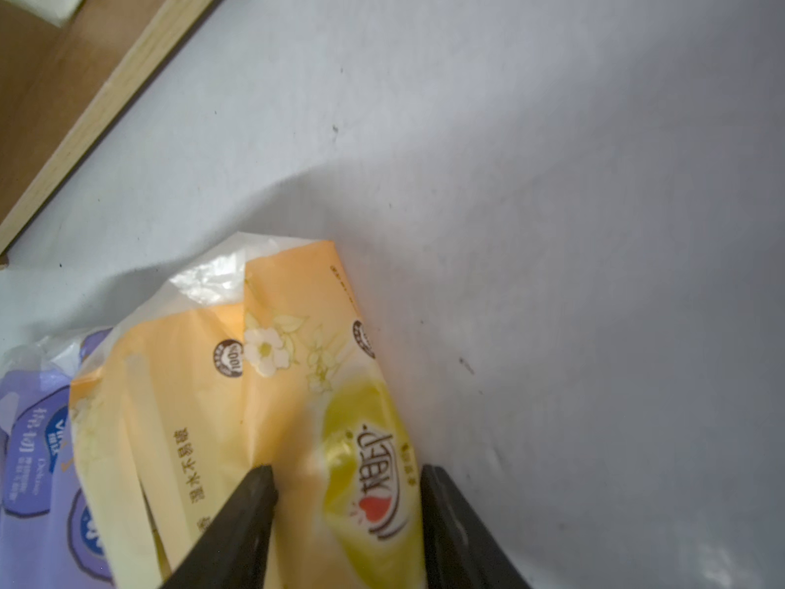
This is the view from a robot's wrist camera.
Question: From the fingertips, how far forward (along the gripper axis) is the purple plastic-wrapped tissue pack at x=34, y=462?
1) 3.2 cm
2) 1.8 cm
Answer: 2

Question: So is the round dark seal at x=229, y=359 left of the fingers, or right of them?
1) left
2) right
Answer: 1

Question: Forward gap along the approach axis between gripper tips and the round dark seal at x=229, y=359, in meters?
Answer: 0.012 m.

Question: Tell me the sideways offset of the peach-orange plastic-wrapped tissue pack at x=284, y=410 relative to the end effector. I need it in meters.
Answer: 0.016 m left.

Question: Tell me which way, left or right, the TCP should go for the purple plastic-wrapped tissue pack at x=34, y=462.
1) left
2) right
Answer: 1

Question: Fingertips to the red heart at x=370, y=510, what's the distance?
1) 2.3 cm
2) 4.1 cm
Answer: 1

